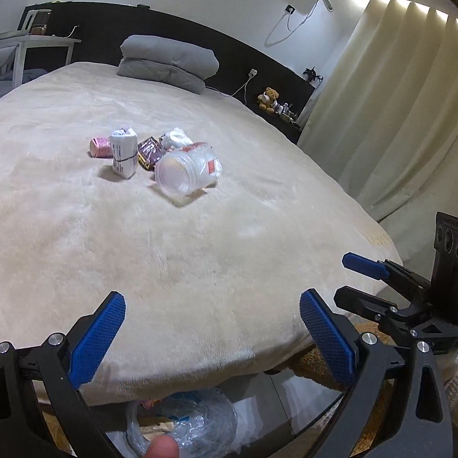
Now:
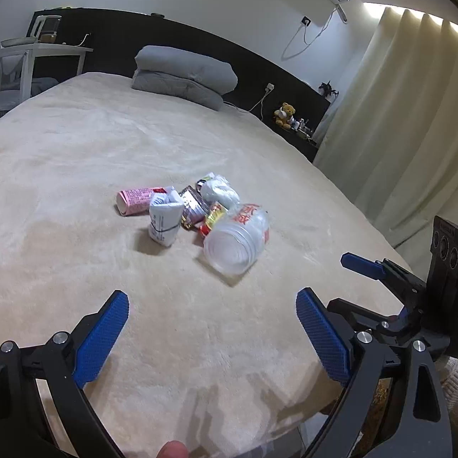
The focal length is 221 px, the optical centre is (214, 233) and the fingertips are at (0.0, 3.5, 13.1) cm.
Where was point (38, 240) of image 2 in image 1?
[24, 168]
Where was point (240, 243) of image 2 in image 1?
[181, 164]
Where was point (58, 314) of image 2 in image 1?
[30, 210]
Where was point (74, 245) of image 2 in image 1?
[52, 172]
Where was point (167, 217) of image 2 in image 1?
[123, 147]
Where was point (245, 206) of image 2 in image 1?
[194, 143]
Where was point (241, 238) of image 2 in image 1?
[183, 161]
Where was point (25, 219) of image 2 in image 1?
[16, 159]
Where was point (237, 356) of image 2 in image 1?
[174, 260]
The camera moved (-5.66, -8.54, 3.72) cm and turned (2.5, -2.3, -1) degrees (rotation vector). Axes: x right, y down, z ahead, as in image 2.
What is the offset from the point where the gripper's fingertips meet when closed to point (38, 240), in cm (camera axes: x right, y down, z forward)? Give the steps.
In image 1: (24, 168)
Lens distortion: too large to triangulate
Depth ≈ 17.0 cm
Right of the camera ≈ -17.8 cm
Down from the camera ≈ 0.8 cm
From the fingertips = (right, down, depth) − fingertips = (-17.8, 0.8, 17.0) − (0.0, 3.5, 13.1) = (-17.8, -2.7, 3.9) cm
Would the fingertips close on that exact spot? no
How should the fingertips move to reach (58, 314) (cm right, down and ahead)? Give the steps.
In image 1: (30, 210)
Lens distortion: too large to triangulate
Depth ≈ 13.9 cm
Right of the camera ≈ -12.8 cm
Down from the camera ≈ 6.7 cm
From the fingertips = (right, down, depth) − fingertips = (-12.8, 6.7, 13.9) − (0.0, 3.5, 13.1) = (-12.8, 3.2, 0.8) cm
Would the fingertips close on that exact spot? no
